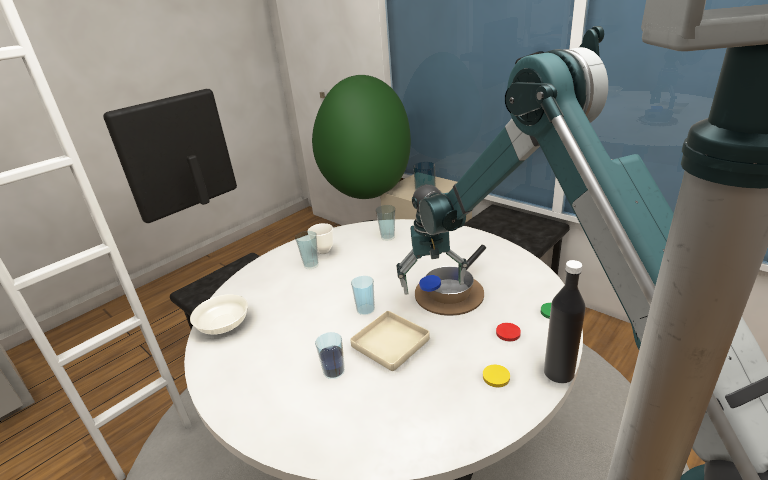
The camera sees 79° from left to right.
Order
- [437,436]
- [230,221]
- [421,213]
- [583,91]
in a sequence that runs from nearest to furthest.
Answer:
[583,91]
[437,436]
[421,213]
[230,221]

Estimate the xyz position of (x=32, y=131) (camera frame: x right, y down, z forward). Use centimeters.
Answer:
(-192.0, -59.3, 253.8)

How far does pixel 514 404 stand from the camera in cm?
114.2

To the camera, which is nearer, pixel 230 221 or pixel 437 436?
pixel 437 436

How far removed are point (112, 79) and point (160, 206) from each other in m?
1.270

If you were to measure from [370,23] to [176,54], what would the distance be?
1.290 metres

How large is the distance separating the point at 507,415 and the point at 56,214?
2.807 metres

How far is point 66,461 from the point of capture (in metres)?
1.994

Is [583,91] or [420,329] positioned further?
[420,329]

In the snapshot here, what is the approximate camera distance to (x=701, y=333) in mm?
304

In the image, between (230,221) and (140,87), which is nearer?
(140,87)

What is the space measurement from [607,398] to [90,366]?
2598 mm

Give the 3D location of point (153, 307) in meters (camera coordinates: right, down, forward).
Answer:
(-1.455, 0.426, 2.934)

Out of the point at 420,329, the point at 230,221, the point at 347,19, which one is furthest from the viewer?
the point at 230,221

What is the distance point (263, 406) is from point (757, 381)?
1.031 meters

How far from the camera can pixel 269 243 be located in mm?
3543

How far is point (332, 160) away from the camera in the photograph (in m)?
2.490

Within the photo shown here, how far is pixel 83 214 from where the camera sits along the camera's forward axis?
9.312 feet

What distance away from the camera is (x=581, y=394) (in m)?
2.048

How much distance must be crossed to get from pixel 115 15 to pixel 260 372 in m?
2.463

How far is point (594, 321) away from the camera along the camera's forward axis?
248.8cm

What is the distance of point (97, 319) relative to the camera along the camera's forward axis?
2.871 meters

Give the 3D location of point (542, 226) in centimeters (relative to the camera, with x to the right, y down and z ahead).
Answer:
(83.7, -7.1, 245.5)
